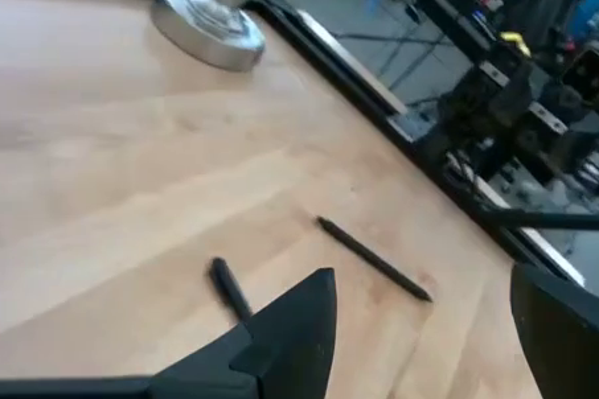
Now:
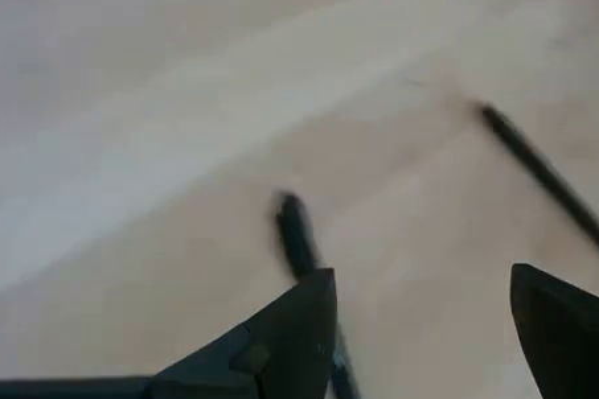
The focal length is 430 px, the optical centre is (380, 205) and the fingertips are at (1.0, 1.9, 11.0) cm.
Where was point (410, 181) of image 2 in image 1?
[286, 255]
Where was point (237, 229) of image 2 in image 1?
[188, 278]
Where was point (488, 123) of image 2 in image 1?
[323, 227]
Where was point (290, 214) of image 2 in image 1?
[219, 270]
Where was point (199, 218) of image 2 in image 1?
[162, 272]
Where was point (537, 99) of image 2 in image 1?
[348, 216]
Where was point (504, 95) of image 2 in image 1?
[328, 213]
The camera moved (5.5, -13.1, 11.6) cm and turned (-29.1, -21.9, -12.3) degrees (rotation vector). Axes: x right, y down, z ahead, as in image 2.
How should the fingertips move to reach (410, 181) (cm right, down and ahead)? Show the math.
Match in image 1: (286, 255)
Lens distortion: small
Without the rotation = (286, 255) rotated by (29.1, 21.9, 12.3) degrees = (471, 22)
Shift in y = 22 - 181 = -159 px
Pixels from centre = 22 - 205 = -183 px
Depth = (focal length * move down - pixels from centre * move ahead) / shift = (430 * (-13.1) - (-183) * 11.6) / (-159) = (-5633 - (-2122.8)) / (-159) = -3510.2 / (-159) = 22.1 cm
Right of the camera = (x - centre x) * depth / focal length = (410 - 380) * 22.1 / 430 = 1.5 cm
Down from the camera = (y - centre y) * depth / focal length = (181 - 205) * 22.1 / 430 = -1.2 cm
Offset = (right, down, depth) - fingertips = (1.5, -1.2, 22.1) - (1.0, 1.9, 11.0) = (0.5, -3.1, 11.1) cm
If I closed now, would that point be between the fingertips? no
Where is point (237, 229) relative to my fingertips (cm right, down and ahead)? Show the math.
Match in image 1: (188, 278)
Lens distortion: small
Without the rotation = (188, 278) rotated by (29.1, 21.9, 12.3) degrees = (373, 30)
Shift in y = 30 - 229 = -199 px
Pixels from centre = 30 - 205 = -175 px
Depth = (focal length * move down - pixels from centre * move ahead) / shift = (430 * (-13.1) - (-175) * 11.6) / (-199) = (-5633 - (-2030)) / (-199) = -3603 / (-199) = 18.1 cm
Right of the camera = (x - centre x) * depth / focal length = (237 - 380) * 18.1 / 430 = -6.0 cm
Down from the camera = (y - centre y) * depth / focal length = (229 - 205) * 18.1 / 430 = 1.0 cm
Offset = (right, down, depth) - fingertips = (-6.0, 1.0, 18.1) - (1.0, 1.9, 11.0) = (-7.0, -0.9, 7.1) cm
If I closed now, would that point be between the fingertips? no
